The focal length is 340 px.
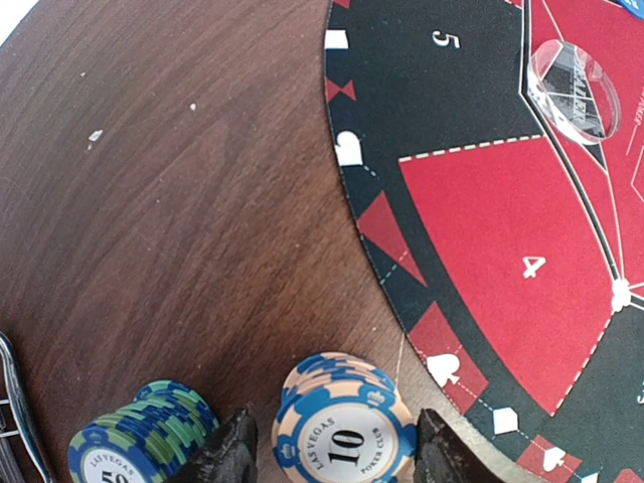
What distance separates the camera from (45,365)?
0.12m

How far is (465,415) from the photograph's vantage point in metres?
0.12

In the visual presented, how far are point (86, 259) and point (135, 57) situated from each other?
0.11 metres

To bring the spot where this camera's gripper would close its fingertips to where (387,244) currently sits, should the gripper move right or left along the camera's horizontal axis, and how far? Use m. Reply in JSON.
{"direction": "right", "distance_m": 0.020}

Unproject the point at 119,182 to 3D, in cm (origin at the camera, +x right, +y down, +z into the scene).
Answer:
(-9.7, -3.1, 13.1)

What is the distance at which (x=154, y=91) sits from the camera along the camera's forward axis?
13.6 centimetres

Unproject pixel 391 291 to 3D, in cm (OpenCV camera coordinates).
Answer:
(2.3, 1.5, 12.6)

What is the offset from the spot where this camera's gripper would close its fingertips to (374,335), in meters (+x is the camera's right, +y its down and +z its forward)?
(0.016, -0.021, 0.034)

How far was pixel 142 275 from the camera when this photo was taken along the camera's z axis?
0.13 m

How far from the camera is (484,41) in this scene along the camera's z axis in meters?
0.14

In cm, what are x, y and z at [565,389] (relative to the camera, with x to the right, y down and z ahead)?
(10.8, 6.4, 12.3)

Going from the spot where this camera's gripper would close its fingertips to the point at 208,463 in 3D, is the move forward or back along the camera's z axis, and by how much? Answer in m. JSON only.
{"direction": "back", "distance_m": 0.030}

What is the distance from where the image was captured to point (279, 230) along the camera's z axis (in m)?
0.13

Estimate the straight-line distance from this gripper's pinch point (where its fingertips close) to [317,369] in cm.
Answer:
2.0

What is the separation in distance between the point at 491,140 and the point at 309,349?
11.7 cm

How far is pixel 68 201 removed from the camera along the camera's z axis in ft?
0.43

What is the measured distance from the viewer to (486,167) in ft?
0.43

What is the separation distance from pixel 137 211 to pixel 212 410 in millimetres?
90

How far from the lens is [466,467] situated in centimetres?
6.1

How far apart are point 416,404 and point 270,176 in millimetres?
109

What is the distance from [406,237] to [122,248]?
0.12m

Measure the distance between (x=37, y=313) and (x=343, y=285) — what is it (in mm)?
154
